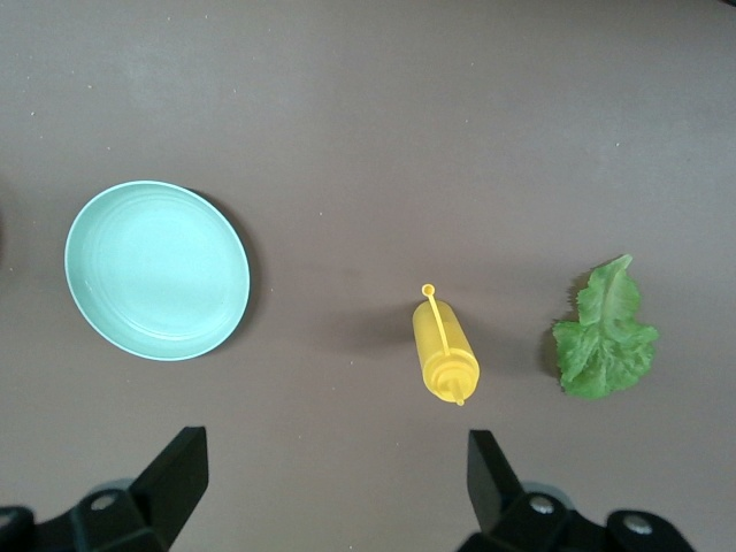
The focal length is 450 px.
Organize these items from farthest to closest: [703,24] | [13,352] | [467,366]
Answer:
1. [13,352]
2. [703,24]
3. [467,366]

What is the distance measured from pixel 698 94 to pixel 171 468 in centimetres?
55.5

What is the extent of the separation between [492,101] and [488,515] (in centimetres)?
41.7

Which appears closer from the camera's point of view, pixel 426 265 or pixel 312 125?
pixel 312 125

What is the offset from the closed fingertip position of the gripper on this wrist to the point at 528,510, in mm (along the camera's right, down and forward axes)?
(47, -6, -62)

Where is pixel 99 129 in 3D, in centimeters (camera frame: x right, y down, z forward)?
(-28.4, -15.6, 46.2)

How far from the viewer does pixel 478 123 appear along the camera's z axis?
0.453 meters

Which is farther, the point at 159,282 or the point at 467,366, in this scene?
the point at 159,282

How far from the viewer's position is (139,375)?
53.3 cm

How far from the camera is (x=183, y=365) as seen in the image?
0.528m

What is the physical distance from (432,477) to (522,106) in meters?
0.449

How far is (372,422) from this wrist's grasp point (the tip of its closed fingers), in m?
0.398

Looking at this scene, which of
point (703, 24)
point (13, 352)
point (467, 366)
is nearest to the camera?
point (467, 366)

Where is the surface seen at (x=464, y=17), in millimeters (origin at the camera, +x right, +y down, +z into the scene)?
(91, -253, 429)

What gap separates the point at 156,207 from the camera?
0.474m

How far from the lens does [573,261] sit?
1.605ft

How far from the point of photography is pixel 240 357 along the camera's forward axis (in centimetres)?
52.4

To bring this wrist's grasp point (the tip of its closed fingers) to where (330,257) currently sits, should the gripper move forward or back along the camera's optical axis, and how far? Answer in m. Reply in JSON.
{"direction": "forward", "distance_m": 0.328}

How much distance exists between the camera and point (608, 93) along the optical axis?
444 millimetres

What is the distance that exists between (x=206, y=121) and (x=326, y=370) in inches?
11.97

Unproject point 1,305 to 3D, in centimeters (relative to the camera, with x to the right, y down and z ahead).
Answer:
(-42.9, 3.2, 51.3)

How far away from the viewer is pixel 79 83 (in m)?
0.451

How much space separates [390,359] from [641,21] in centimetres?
43.0

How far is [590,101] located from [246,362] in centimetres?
46.9

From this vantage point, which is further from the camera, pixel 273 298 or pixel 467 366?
pixel 273 298

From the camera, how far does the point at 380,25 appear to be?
432mm

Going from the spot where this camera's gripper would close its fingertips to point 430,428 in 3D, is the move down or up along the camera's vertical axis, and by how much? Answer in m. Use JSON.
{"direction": "down", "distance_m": 0.125}
